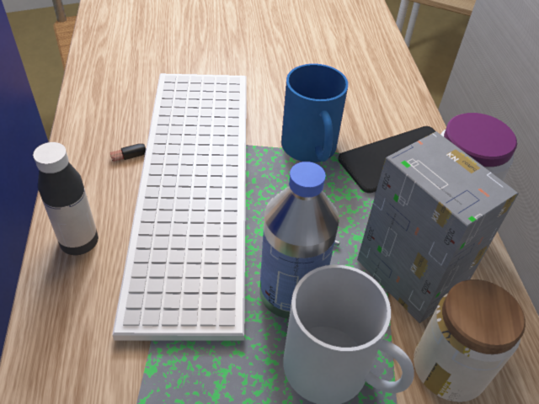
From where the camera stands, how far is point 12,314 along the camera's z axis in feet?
1.888

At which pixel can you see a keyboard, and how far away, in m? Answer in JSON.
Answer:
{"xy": [189, 216], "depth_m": 0.653}

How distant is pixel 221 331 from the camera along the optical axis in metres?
0.556

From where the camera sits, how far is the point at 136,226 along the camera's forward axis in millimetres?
639

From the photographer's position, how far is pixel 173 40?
925 millimetres

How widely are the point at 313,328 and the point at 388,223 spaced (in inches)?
5.22

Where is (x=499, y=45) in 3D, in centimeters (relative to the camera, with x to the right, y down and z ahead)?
(48.3, -32.7, 117.0)

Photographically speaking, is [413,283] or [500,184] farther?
[413,283]

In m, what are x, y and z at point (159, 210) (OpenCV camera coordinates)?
(-0.129, 0.010, 0.653)

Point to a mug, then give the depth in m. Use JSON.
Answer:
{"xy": [341, 322], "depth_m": 0.563}

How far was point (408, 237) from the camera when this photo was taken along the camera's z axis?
541mm

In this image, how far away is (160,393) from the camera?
525 mm

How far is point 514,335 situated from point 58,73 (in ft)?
7.387

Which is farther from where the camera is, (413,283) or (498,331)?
(413,283)

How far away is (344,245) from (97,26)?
589 millimetres

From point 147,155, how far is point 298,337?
0.354 m

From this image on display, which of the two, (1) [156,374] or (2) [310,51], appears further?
(2) [310,51]

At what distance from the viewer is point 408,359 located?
463 mm

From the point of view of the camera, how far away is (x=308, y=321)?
1.837 feet
